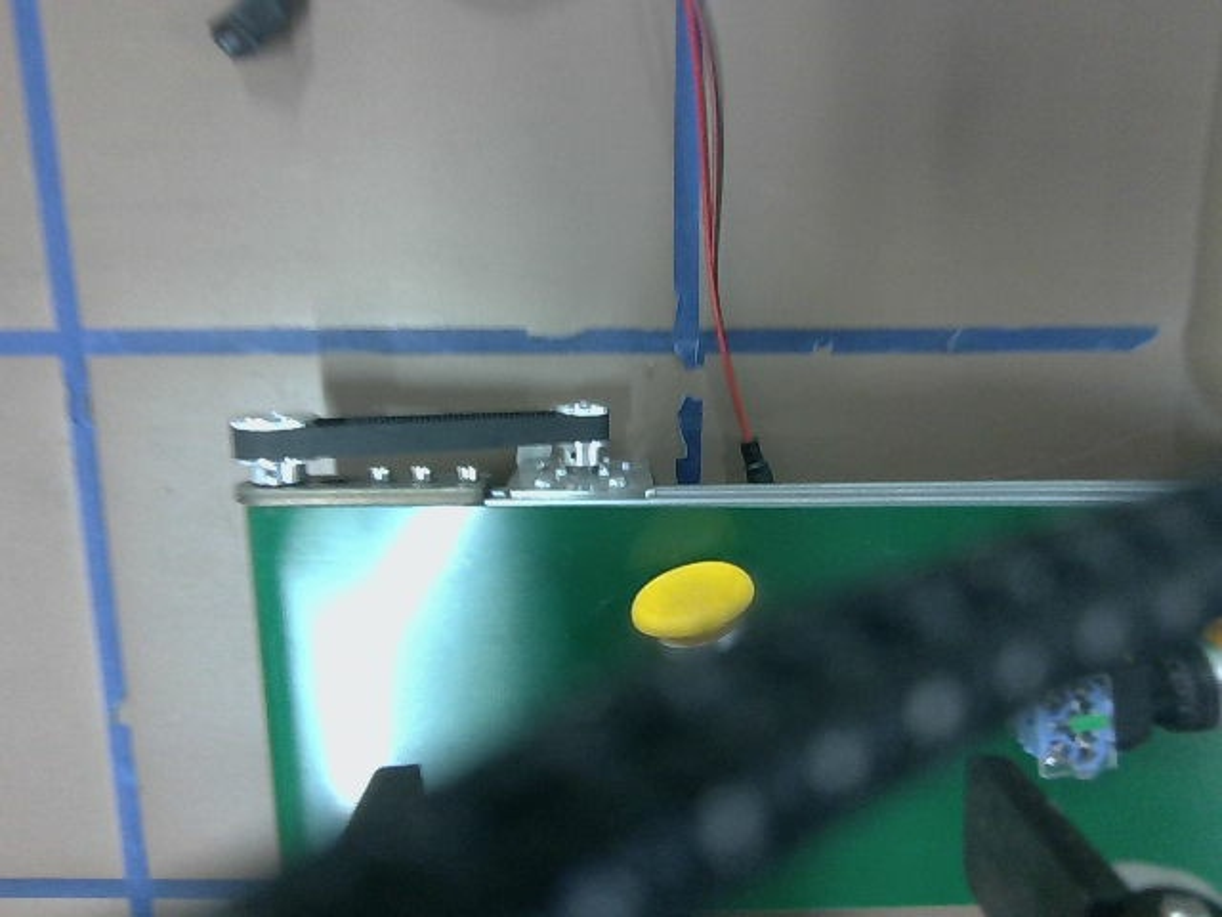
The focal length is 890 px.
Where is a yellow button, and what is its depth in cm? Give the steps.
Location: (694, 602)
Edges: (632, 603), (749, 603)
Apparent size = 749 - 632 = 117 px
Physical size ~ 3.8 cm
Distance from the camera = focal length * physical size / apparent size = 890 * 3.8 / 117 = 28.9 cm
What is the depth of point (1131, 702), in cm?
28.7
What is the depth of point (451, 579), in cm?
29.0
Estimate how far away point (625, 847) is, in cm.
18.7
